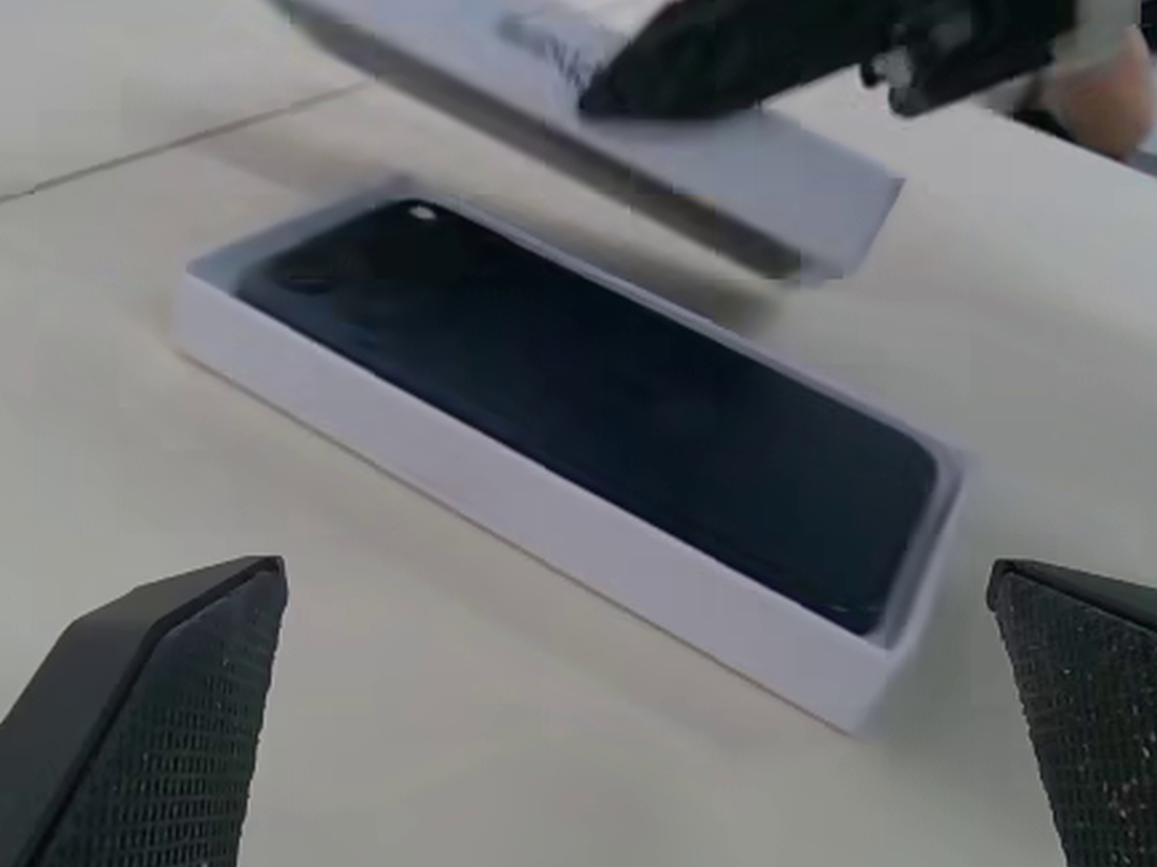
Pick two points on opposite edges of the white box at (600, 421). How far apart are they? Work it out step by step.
True span ≈ 17.0 cm
Edge pixels: (267, 232), (928, 608)
Span in the image = sqrt((928 - 267)^2 + (608 - 232)^2) = 760 px
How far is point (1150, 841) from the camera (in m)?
0.076
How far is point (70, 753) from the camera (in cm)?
6.3
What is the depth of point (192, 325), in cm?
23.3
